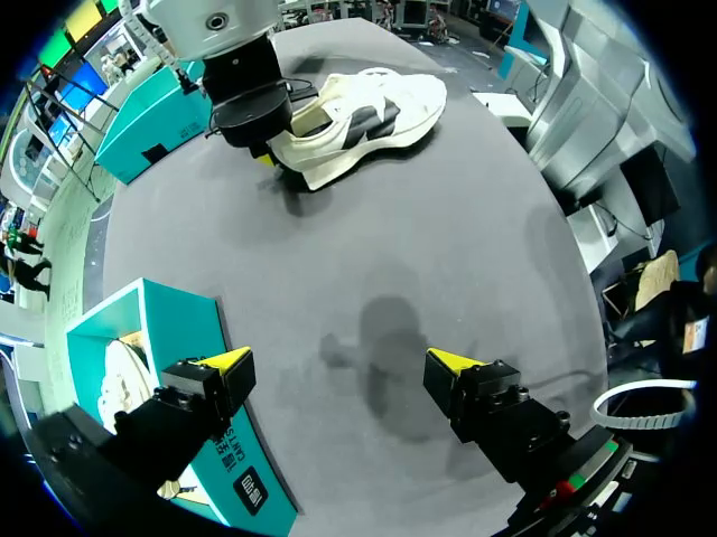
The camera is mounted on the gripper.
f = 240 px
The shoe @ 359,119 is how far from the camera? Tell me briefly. Looks like 10.7 in.
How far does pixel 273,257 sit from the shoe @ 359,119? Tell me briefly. About 8.7 in apart.
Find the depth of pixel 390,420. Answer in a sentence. The depth is 9.9 in.
